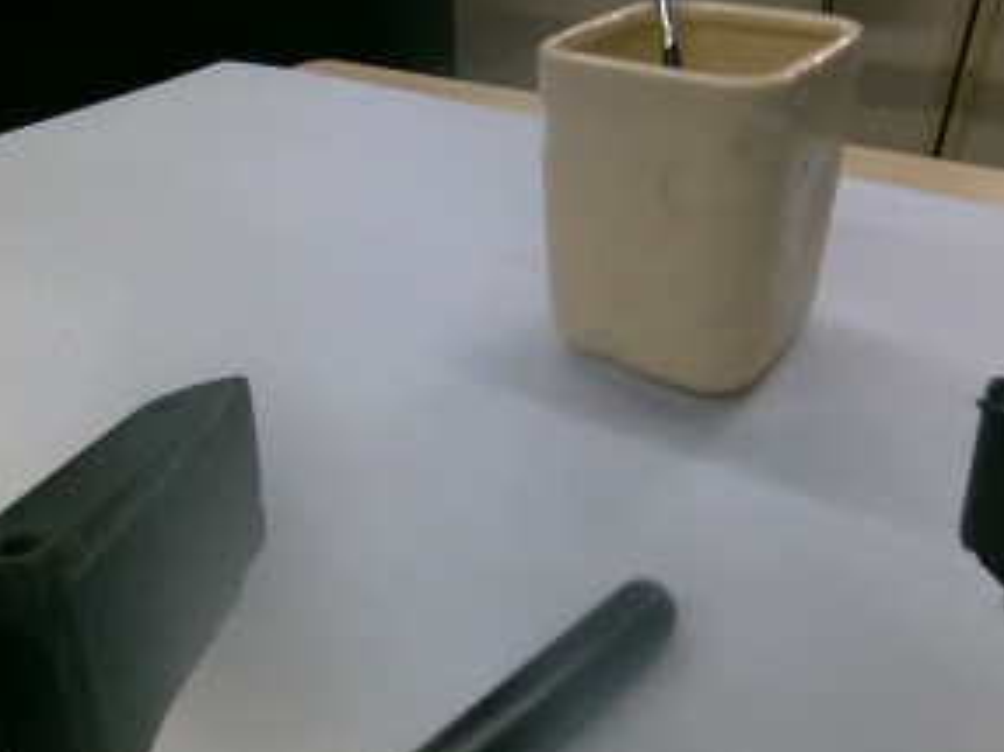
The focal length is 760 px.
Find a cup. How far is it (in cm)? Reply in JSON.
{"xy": [697, 190], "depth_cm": 21.2}
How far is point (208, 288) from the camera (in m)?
0.338
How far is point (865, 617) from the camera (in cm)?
18.9
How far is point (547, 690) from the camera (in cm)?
16.4
